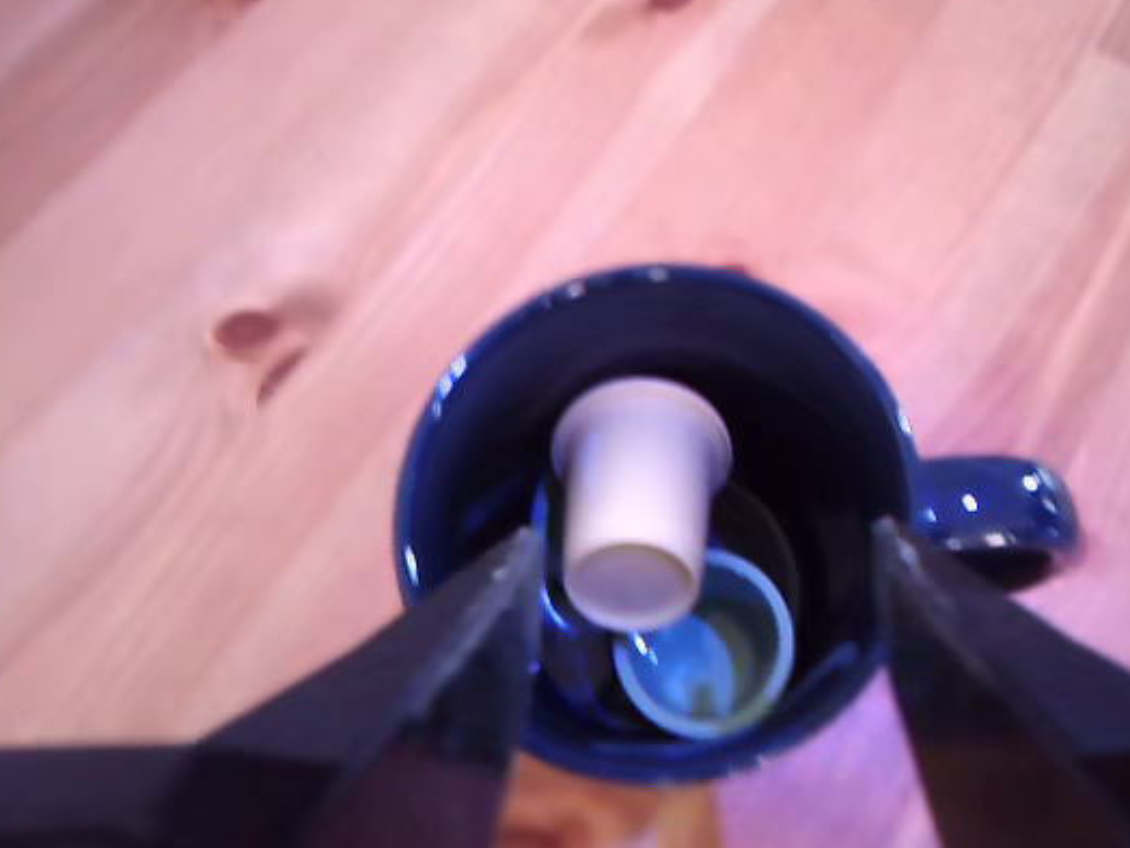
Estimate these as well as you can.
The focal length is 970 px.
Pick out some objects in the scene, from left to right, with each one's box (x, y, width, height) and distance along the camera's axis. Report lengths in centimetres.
1. dark blue mug: [395, 265, 683, 518], 18.0 cm
2. beige plastic cup: [552, 378, 179, 254], 17.8 cm

